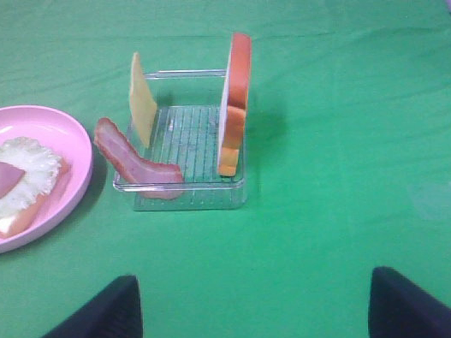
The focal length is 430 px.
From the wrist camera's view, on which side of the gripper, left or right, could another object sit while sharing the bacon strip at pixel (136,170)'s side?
left
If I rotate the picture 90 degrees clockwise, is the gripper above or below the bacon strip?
below
